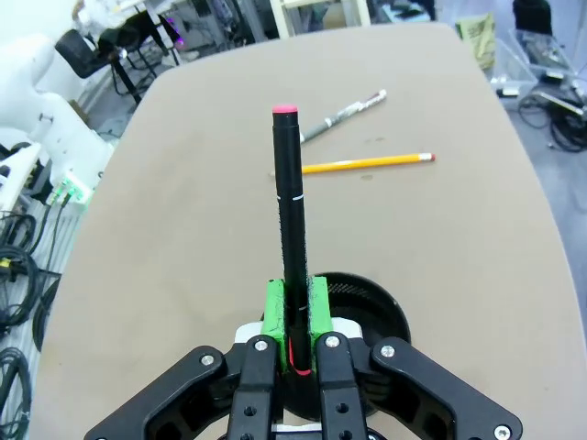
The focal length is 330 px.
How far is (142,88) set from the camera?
7.313ft

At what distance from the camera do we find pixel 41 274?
1.903 feet

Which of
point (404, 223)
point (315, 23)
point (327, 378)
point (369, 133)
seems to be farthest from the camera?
point (315, 23)

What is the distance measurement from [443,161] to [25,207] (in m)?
1.112

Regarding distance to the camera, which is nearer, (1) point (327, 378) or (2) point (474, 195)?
(1) point (327, 378)

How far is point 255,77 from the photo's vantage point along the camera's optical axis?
0.510 metres

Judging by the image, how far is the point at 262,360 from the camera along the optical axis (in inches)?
3.62

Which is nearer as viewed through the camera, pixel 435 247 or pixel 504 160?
pixel 435 247

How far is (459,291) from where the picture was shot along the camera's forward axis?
0.249 meters

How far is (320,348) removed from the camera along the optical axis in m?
0.097

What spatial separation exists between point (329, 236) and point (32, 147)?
1099mm

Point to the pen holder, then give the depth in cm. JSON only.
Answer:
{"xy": [378, 311], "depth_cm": 18.2}

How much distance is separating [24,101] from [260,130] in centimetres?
47.9

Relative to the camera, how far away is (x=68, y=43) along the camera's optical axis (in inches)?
60.69

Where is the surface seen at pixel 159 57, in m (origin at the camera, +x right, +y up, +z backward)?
(-1.136, 1.424, -2.391)

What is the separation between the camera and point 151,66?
2.352m

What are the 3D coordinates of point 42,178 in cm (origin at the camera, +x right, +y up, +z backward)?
(-66.6, 12.8, -69.7)

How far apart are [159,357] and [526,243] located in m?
0.360
